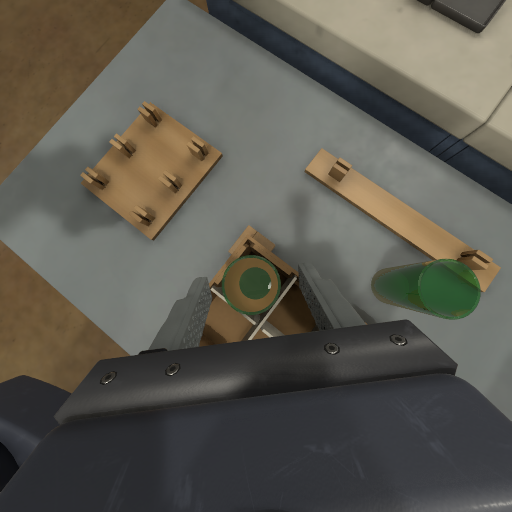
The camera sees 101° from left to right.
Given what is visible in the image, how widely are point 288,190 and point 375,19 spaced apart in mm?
238

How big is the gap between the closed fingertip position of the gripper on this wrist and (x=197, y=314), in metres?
0.052

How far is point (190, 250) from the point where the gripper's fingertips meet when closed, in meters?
0.165

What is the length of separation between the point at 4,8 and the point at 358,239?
2.691 m

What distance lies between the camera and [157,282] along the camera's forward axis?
295 millimetres

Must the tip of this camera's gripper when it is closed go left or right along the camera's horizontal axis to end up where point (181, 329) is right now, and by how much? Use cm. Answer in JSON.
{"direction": "left", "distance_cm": 3.6}

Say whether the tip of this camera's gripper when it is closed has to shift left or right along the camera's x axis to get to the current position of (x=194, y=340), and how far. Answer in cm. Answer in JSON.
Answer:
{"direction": "left", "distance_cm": 3.1}

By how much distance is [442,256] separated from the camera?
0.902 feet

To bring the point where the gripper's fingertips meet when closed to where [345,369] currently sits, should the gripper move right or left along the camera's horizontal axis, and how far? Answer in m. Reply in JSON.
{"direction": "right", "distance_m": 0.026}

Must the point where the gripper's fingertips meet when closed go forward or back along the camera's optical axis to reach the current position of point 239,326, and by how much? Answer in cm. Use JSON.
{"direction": "forward", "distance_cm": 11.7}

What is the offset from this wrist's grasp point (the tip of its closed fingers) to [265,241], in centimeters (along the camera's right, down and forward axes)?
(1.4, -3.9, 12.0)

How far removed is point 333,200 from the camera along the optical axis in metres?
0.298

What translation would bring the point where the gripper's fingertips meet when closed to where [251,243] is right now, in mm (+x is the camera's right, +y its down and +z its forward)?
(-4, -35, 97)

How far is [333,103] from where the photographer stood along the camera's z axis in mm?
314

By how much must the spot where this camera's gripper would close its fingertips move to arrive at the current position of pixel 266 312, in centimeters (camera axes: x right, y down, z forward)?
(1.3, 4.3, 7.3)

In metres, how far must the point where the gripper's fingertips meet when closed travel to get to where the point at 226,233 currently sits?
0.151

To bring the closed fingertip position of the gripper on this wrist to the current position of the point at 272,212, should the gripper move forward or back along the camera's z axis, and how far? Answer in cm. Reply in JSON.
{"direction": "forward", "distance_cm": 13.7}

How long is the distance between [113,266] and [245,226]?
196 millimetres

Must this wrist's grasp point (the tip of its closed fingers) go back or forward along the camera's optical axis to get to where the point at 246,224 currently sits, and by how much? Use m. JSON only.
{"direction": "forward", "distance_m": 0.136}

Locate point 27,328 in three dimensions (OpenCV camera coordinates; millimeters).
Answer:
(-1253, 397, 1156)
